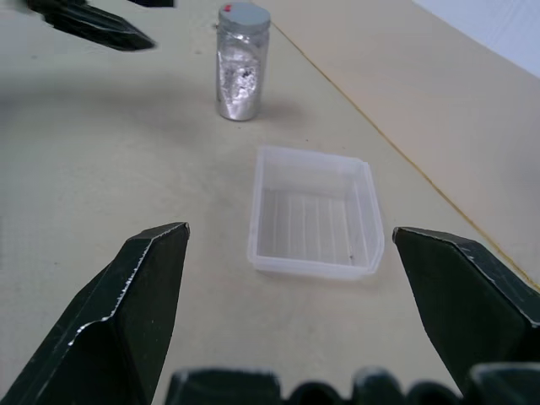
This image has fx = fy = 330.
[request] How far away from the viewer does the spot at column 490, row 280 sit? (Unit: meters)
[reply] Approximately 0.065 m.
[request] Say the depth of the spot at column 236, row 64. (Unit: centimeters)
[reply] Approximately 32.8 cm.
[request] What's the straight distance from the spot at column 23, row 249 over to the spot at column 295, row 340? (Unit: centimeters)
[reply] Approximately 20.7 cm.
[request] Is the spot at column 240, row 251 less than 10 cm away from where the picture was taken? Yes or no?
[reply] No.
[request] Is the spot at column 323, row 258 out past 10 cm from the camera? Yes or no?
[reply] Yes.
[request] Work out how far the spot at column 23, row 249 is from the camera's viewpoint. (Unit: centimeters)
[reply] Approximately 24.1 cm.
